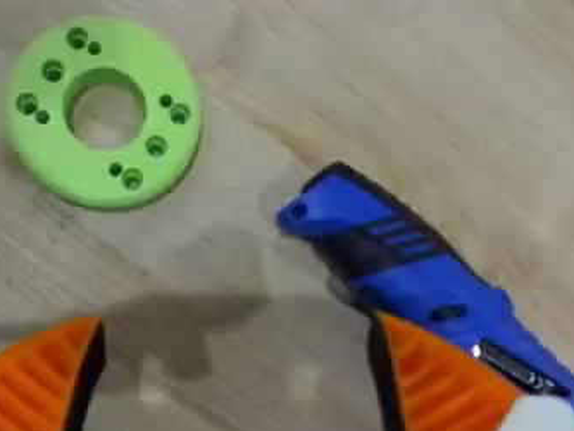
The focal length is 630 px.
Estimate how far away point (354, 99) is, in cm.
32.7
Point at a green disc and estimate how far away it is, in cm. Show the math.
Pixel: (99, 50)
Edge pixels: (9, 81), (197, 144)
Size in pixels = √((197 - 9)² + (144 - 81)²) = 198 px
Real size ≈ 8.9 cm
Distance = focal length × real size / size in pixels = 630 × 8.9 / 198 = 28.3 cm
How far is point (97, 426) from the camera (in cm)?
30.6
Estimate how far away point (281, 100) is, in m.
0.32
